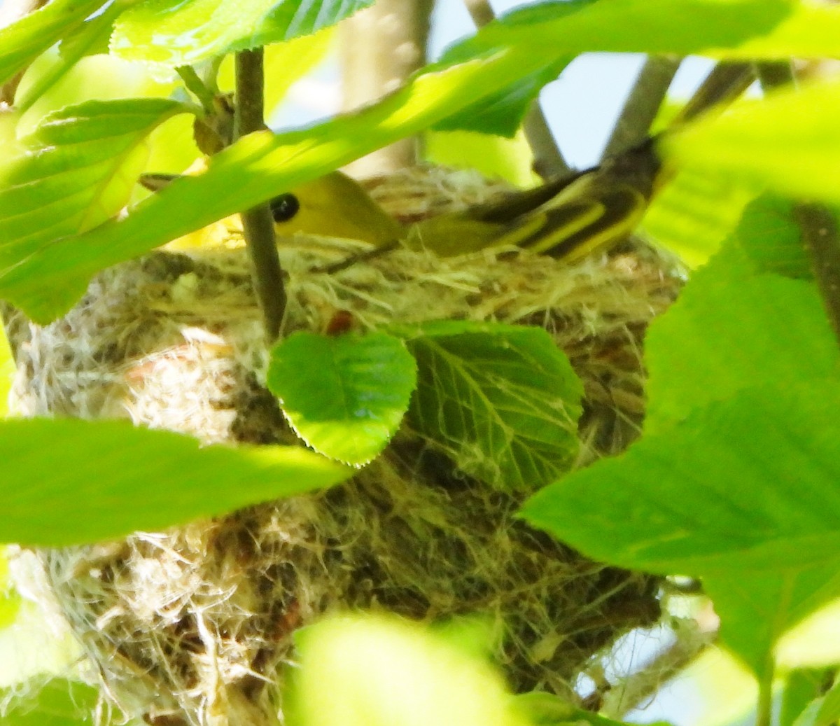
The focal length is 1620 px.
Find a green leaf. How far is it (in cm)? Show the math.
Position in the image: (734, 340)
Edge pixels: (648, 374), (822, 305)
Span in the image = sqrt((822 - 648)**2 + (374 - 305)**2) = 187 px
True span ~ 2.6 cm
Distance = focal length * true span / span in the image = 1620 * 2.6 / 187 = 22.5 cm
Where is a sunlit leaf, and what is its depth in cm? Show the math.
Position in the image: (497, 401)
Edge pixels: (416, 330), (570, 465)
Span in the image = sqrt((570 - 416)**2 + (465 - 330)**2) = 205 px
True span ~ 3.5 cm
Distance = focal length * true span / span in the image = 1620 * 3.5 / 205 = 27.7 cm
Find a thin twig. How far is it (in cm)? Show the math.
Position in the image: (257, 214)
Edge pixels: (245, 50), (273, 340)
Span in the image = sqrt((273 - 245)**2 + (340 - 50)**2) = 291 px
True span ~ 4.4 cm
Distance = focal length * true span / span in the image = 1620 * 4.4 / 291 = 24.5 cm
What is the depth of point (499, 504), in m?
0.298
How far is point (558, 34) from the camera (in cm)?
14.8
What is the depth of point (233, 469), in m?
0.157
